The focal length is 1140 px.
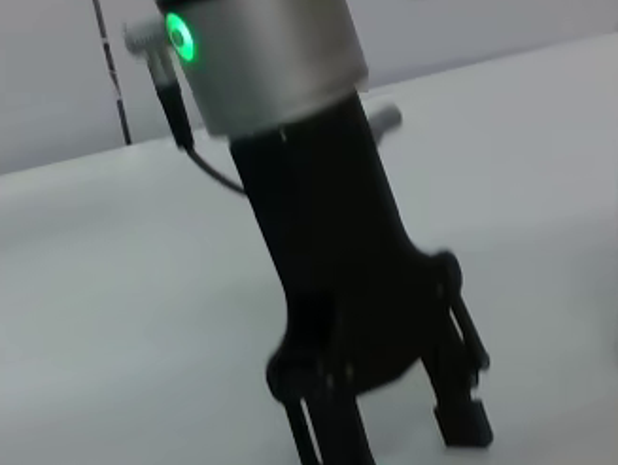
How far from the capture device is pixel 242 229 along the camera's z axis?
68.4 cm

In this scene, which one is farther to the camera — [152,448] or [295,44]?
[152,448]

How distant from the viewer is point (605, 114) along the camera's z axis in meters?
0.77

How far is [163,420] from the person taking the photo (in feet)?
1.67

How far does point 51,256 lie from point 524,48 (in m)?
0.42

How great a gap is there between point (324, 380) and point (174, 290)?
10.58 inches

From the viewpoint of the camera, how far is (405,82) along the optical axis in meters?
0.89

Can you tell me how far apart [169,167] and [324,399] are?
0.45 metres

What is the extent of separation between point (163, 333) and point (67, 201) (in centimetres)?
21.2

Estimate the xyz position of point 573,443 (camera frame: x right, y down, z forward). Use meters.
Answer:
(0.105, 0.084, 0.458)

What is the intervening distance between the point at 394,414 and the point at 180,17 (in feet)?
0.70

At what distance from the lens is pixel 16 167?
84.2 cm

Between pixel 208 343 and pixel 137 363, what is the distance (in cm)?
3.7

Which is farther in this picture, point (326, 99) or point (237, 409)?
point (237, 409)

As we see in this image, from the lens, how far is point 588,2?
0.91m

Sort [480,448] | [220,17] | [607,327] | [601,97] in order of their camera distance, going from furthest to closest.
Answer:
[601,97], [607,327], [480,448], [220,17]

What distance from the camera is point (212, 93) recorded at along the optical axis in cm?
35.6

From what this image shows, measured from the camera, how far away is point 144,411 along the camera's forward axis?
520 mm

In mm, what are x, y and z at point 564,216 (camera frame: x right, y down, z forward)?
(141, -8, 644)

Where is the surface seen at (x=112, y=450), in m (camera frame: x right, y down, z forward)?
(-0.086, 0.096, 0.495)

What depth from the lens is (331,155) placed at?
36.5cm

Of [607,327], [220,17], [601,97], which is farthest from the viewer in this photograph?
[601,97]

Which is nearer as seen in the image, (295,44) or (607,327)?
(295,44)
